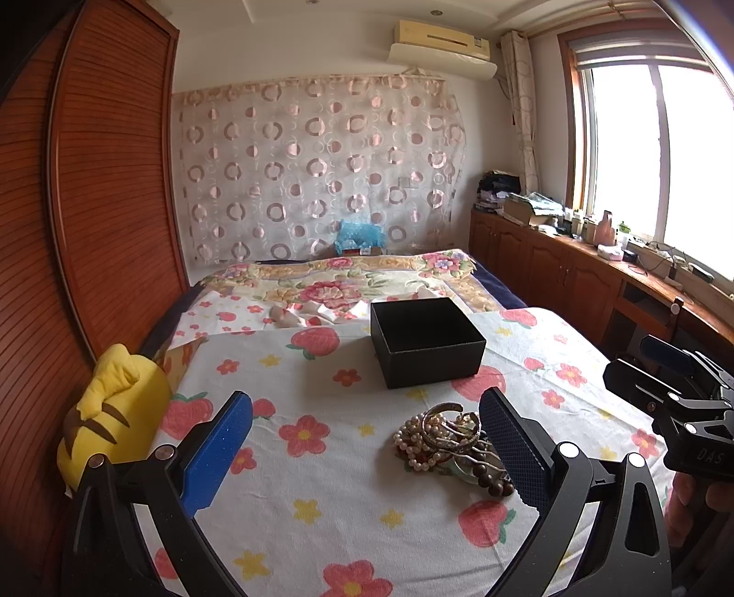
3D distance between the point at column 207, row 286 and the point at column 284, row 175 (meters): 1.1
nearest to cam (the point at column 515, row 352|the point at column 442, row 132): point at column 515, row 352
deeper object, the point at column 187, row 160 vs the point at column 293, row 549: point at column 187, row 160
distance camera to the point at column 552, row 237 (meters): 1.4
